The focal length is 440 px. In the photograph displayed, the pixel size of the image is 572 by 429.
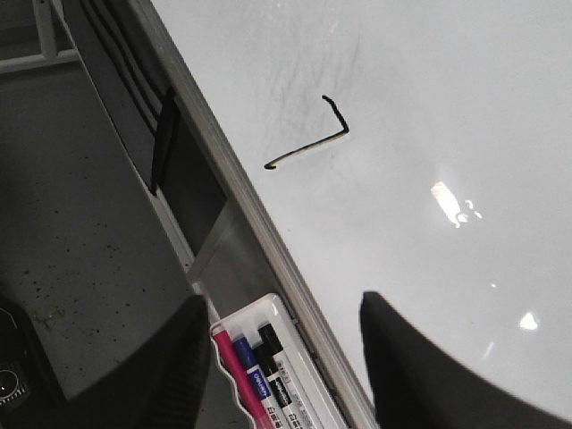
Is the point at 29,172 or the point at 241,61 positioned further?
the point at 29,172

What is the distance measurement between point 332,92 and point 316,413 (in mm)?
320

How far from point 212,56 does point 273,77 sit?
61 millimetres

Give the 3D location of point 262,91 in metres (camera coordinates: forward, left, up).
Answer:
(0.345, 0.022, 0.090)

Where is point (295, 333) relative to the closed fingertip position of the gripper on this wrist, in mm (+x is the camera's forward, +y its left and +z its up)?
(344, -5, -103)

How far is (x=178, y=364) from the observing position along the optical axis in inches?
3.21

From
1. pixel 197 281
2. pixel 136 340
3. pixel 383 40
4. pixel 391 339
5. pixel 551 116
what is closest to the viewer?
pixel 391 339

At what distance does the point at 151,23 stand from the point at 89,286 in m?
0.822

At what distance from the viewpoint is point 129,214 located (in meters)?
1.145

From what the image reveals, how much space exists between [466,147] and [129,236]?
0.996 m

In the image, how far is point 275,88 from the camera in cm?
34.1

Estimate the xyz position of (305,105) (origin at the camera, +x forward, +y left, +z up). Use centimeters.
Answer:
(33.1, -1.2, 7.5)

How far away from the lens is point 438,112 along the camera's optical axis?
0.291m

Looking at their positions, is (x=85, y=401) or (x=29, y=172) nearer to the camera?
(x=85, y=401)

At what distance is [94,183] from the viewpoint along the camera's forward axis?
1149mm

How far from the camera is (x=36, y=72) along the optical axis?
121.1cm

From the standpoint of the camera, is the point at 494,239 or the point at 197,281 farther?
the point at 197,281

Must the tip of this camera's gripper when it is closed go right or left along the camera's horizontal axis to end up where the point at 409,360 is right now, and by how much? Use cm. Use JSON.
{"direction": "right", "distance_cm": 2.1}

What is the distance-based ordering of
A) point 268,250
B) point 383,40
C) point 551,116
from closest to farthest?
1. point 551,116
2. point 383,40
3. point 268,250

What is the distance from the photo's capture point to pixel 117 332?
40.23 inches

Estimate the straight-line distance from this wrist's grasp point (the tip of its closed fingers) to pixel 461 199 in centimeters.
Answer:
20.6

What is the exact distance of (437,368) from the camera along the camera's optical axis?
0.076m

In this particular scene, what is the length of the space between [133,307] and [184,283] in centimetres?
13.2

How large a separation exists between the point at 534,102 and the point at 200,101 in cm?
24.6

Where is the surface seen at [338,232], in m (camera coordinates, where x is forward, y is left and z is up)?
(0.322, -0.036, -0.020)

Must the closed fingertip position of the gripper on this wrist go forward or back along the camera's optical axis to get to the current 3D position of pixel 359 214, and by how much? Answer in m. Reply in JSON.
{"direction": "forward", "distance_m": 0.198}

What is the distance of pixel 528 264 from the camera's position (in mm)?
271
